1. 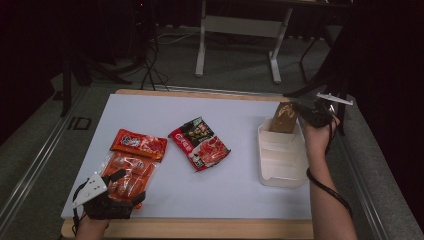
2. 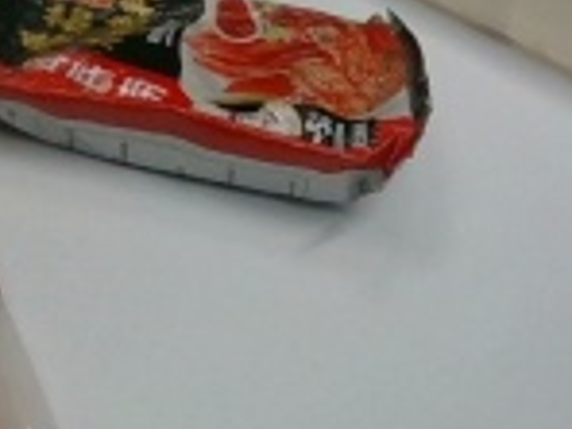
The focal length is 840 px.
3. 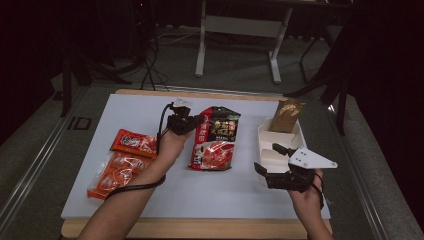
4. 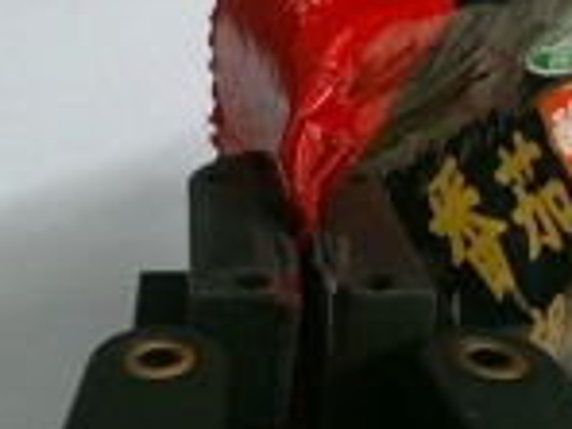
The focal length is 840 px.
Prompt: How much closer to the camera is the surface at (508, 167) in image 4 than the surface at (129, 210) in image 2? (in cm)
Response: 13.7 cm

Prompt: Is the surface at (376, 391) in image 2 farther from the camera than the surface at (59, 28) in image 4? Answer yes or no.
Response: No

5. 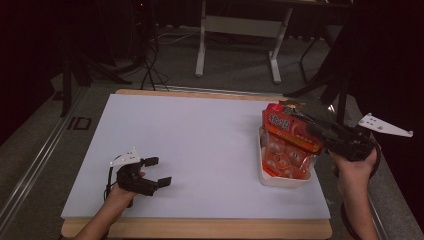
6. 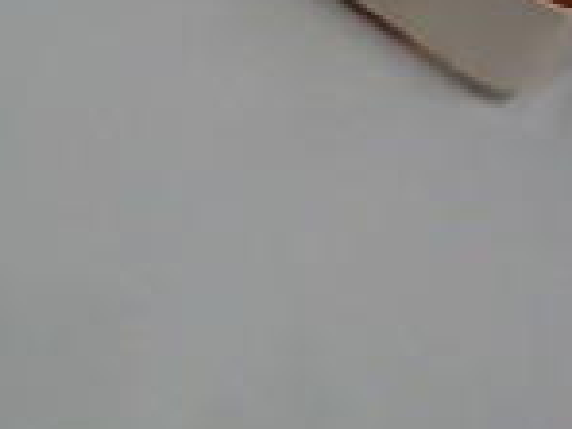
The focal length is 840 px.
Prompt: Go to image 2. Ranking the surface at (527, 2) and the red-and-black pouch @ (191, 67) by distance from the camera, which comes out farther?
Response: The surface at (527, 2)

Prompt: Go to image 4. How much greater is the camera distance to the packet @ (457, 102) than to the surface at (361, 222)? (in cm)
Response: 3.9 cm

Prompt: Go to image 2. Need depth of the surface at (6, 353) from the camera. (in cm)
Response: 22.3 cm

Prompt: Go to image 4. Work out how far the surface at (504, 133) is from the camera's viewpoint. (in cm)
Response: 15.4 cm

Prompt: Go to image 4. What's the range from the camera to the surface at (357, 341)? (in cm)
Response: 8.0 cm

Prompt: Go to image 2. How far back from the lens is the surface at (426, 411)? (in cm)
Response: 24.2 cm

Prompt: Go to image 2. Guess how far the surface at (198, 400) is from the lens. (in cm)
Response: 22.6 cm

